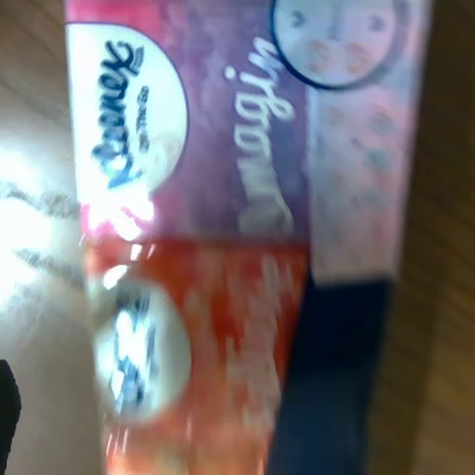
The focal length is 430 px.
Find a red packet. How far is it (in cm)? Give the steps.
Position in the image: (195, 302)
Edge pixels: (95, 358), (286, 358)
Size in pixels = 286 - 95 = 191 px
Actual size ≈ 4.6 cm
Distance from the camera = focal length × actual size / size in pixels = 430 × 4.6 / 191 = 10.4 cm
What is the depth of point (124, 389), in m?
0.10
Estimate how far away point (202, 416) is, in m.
0.10
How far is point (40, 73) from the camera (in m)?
0.14
